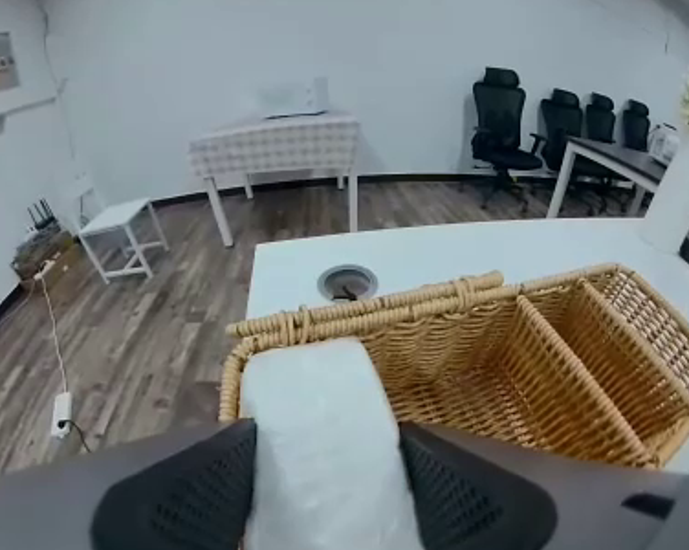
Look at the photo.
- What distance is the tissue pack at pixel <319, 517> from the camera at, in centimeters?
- about 7.0 cm
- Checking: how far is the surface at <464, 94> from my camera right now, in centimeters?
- about 225.9 cm
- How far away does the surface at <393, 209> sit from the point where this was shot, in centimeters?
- about 221.1 cm
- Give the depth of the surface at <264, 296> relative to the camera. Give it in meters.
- about 0.300 m
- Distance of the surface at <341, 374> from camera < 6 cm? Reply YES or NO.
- NO
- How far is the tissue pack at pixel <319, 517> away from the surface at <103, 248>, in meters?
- about 2.930 m
